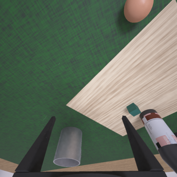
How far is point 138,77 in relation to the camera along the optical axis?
9.11 inches

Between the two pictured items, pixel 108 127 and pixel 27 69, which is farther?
pixel 108 127

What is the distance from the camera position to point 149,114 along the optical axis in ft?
0.939

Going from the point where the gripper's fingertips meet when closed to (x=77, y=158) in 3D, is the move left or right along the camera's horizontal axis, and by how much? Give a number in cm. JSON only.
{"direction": "left", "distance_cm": 3.7}

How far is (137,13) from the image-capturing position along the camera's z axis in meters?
0.131

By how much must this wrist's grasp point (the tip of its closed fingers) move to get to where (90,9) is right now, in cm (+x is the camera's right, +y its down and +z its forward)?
(0.2, -17.9, 2.7)

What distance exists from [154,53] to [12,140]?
65.8cm

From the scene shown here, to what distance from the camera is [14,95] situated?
0.890ft

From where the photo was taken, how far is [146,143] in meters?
0.442

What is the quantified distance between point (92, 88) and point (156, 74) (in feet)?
0.543

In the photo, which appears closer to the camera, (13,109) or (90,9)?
(90,9)

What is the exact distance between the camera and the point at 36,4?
0.154 m

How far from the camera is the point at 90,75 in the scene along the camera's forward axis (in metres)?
0.231

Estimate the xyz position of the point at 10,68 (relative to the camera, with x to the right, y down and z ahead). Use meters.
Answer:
(-0.192, -0.049, 0.222)

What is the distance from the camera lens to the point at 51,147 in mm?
481

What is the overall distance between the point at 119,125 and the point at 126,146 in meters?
0.201

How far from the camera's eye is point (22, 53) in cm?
20.1

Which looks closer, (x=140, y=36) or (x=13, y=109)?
(x=140, y=36)

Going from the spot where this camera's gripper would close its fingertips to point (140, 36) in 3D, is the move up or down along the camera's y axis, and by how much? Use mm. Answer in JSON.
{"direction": "up", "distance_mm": 144}

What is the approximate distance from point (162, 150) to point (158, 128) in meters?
0.052

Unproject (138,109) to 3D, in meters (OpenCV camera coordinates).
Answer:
(0.148, 0.062, 0.270)

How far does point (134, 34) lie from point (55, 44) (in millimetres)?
162

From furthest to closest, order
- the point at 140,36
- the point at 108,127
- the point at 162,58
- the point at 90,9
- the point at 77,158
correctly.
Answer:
the point at 108,127 > the point at 77,158 > the point at 162,58 > the point at 140,36 > the point at 90,9

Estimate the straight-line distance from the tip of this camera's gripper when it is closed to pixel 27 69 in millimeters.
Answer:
197

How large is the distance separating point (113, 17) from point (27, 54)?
0.192 m

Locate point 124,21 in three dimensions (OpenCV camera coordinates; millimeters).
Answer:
(67, -123, 166)

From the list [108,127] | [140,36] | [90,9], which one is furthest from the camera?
[108,127]
